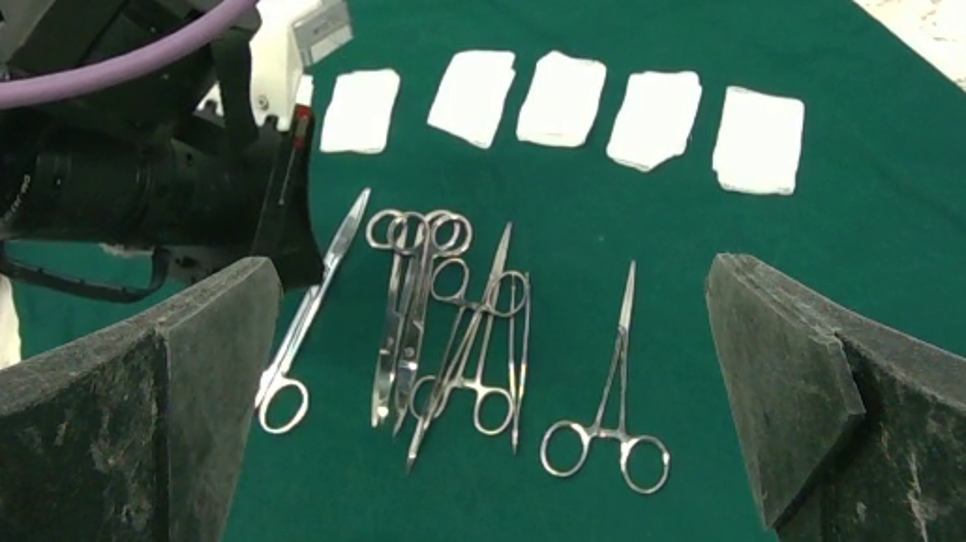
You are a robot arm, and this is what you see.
Which way, and how far, should the hand shift sideways to be centered on the scissors at (599, 430)? [inches] Roughly is fine. Answer in JSON. Positive means right.

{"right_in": 2}

From this vantage point, how far off is the scissors at (599, 430)? [inches] Roughly is fine. Answer in JSON.

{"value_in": 15}

